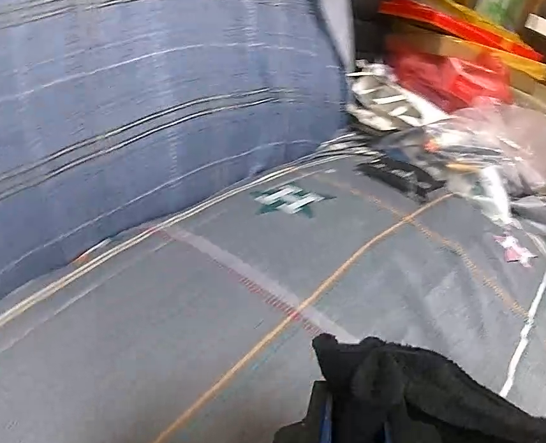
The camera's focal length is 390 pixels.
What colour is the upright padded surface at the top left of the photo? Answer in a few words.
Greyish blue
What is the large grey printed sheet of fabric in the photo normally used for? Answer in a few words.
Covering a bed
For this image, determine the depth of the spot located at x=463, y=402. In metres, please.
0.108 meters
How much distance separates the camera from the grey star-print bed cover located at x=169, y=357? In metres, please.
0.273 meters
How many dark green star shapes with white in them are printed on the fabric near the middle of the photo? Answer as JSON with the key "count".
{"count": 1}
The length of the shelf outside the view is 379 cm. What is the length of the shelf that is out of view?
The shelf that is out of view is 379 cm long.
